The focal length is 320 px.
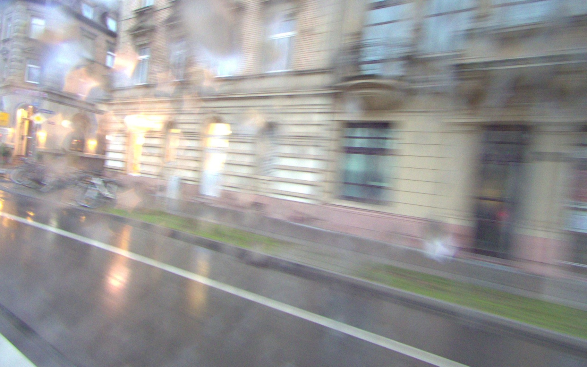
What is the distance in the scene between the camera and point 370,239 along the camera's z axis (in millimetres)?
9518

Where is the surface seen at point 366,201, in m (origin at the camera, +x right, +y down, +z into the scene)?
(2.30, 0.56, 9.95)

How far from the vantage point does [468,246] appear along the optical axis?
28.5 ft

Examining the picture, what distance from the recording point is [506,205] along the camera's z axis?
27.3 ft

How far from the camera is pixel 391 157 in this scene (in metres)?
10.2

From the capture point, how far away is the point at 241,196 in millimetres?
12581

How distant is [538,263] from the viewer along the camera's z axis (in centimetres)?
729

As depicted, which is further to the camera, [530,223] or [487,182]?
[487,182]

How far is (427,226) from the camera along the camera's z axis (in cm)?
878

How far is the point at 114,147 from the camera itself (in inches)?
698

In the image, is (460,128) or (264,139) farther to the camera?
(264,139)

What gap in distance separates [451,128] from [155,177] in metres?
13.1

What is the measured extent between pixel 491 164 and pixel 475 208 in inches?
47.4

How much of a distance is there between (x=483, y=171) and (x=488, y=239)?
5.80 feet

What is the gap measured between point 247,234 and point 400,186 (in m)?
4.62

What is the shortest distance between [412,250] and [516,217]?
2712 millimetres

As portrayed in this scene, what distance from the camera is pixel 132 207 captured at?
11.1m

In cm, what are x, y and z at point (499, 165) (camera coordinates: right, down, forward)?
(551, -46, 847)

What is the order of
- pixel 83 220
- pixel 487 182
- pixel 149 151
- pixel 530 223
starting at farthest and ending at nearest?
pixel 149 151 → pixel 83 220 → pixel 487 182 → pixel 530 223

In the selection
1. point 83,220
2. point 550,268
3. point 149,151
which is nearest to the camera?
point 550,268

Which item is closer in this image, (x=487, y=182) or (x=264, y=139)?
(x=487, y=182)

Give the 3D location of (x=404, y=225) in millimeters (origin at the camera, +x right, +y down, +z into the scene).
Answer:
(3187, 1154, 9082)

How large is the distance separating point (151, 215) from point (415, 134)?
327 inches
